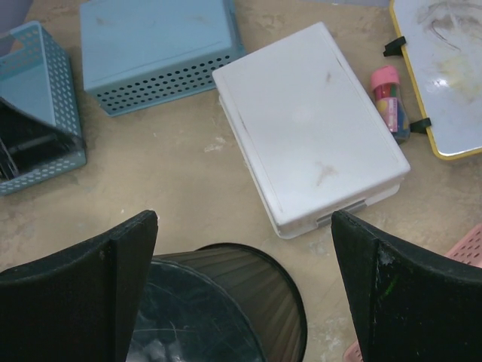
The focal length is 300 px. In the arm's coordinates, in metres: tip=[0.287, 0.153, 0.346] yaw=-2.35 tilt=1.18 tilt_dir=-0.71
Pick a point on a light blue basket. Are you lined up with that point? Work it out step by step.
Light blue basket: pixel (153, 52)
Going straight down, the gripper lands at: (281, 253)
Error right in the image ≈ -0.197 m
Error up in the image ≈ 0.325 m
Image right, in the arm's axes = (cos(yaw), sin(yaw)) = (cos(-2.35), sin(-2.35)) = (-0.703, -0.711)
Image up, in the arm's axes = (-sin(yaw), cos(yaw)) = (0.711, -0.703)
Move = error right · image right + error up · image up = -0.197 · (-0.703, -0.711) + 0.325 · (0.711, -0.703) = (0.370, -0.088) m
Goal = tip + move = (0.287, 0.153) + (0.370, -0.088) = (0.657, 0.065) m
Distance to move = √(0.370² + (-0.088)²) = 0.380 m
Lined up (within 0.02 m)? 0.380 ≥ 0.02, so no
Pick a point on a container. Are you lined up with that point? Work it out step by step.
Container: pixel (320, 151)
Going straight down, the gripper lands at: (281, 253)
Error right in the image ≈ 0.062 m
Error up in the image ≈ 0.130 m
Image right, in the arm's axes = (cos(yaw), sin(yaw)) = (cos(-2.35), sin(-2.35)) = (-0.703, -0.711)
Image up, in the arm's axes = (-sin(yaw), cos(yaw)) = (0.711, -0.703)
Move = error right · image right + error up · image up = 0.062 · (-0.703, -0.711) + 0.130 · (0.711, -0.703) = (0.049, -0.135) m
Goal = tip + move = (0.287, 0.153) + (0.049, -0.135) = (0.336, 0.018) m
Distance to move = √(0.049² + (-0.135)²) = 0.144 m
Lined up (within 0.02 m)? 0.144 ≥ 0.02, so no
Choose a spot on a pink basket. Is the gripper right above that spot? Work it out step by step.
Pink basket: pixel (465, 252)
Going straight down, the gripper lands at: (281, 253)
Error right in the image ≈ 0.263 m
Error up in the image ≈ -0.003 m
Image right, in the arm's axes = (cos(yaw), sin(yaw)) = (cos(-2.35), sin(-2.35)) = (-0.703, -0.711)
Image up, in the arm's axes = (-sin(yaw), cos(yaw)) = (0.711, -0.703)
Move = error right · image right + error up · image up = 0.263 · (-0.703, -0.711) + (-0.003) · (0.711, -0.703) = (-0.187, -0.185) m
Goal = tip + move = (0.287, 0.153) + (-0.187, -0.185) = (0.100, -0.032) m
Distance to move = √((-0.187)² + (-0.185)²) = 0.263 m
Lined up (within 0.02 m)? 0.263 ≥ 0.02, so no
